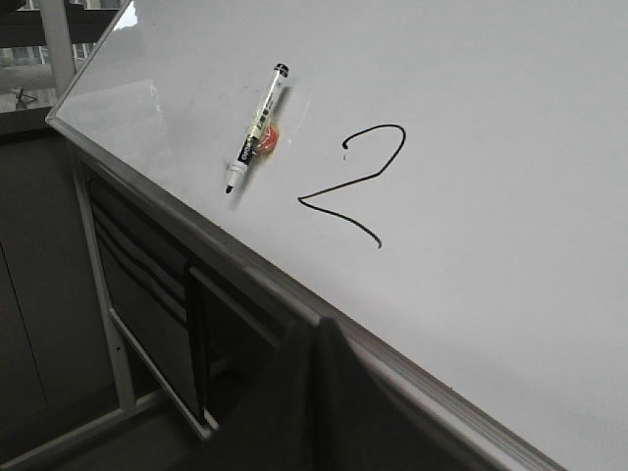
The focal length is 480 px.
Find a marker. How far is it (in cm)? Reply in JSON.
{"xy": [238, 167], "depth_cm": 44.8}
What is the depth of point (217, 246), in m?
0.447
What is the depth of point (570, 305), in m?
0.262
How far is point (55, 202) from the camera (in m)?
1.023
